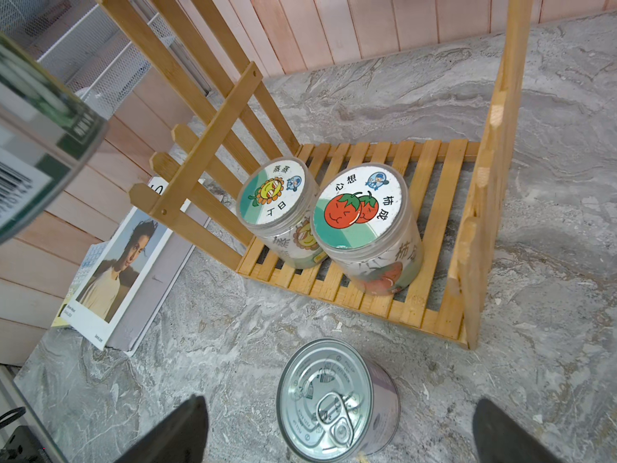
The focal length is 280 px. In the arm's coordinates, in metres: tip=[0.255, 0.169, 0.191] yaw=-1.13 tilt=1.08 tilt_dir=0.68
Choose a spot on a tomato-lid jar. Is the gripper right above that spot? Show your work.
Tomato-lid jar: pixel (365, 227)
Spot straight below the gripper: (427, 433)
Offset right in the image ≈ -0.010 m
Offset up in the image ≈ 0.123 m
Image right, in the arm's axes = (cos(yaw), sin(yaw)) = (cos(-1.13), sin(-1.13)) = (0.427, -0.904)
Image up, in the arm's axes = (-sin(yaw), cos(yaw)) = (0.904, 0.427)
Move = offset right × image right + offset up × image up = -0.010 × (0.427, -0.904) + 0.123 × (0.904, 0.427) = (0.107, 0.062) m
Target = tip + move = (0.255, 0.169) + (0.107, 0.062) = (0.362, 0.231) m
Distance to move = √(0.107² + 0.062²) = 0.124 m
Lined up (within 0.02 m)? 0.124 ≥ 0.02, so no
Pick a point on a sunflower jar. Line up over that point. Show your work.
Sunflower jar: pixel (277, 197)
Spot straight below the gripper: (427, 433)
Offset right in the image ≈ -0.096 m
Offset up in the image ≈ 0.179 m
Image right, in the arm's axes = (cos(yaw), sin(yaw)) = (cos(-1.13), sin(-1.13)) = (0.427, -0.904)
Image up, in the arm's axes = (-sin(yaw), cos(yaw)) = (0.904, 0.427)
Move = offset right × image right + offset up × image up = -0.096 × (0.427, -0.904) + 0.179 × (0.904, 0.427) = (0.121, 0.163) m
Target = tip + move = (0.255, 0.169) + (0.121, 0.163) = (0.376, 0.332) m
Distance to move = √(0.121² + 0.163²) = 0.203 m
Lined up already (within 0.02 m)? 0.203 ≥ 0.02, so no
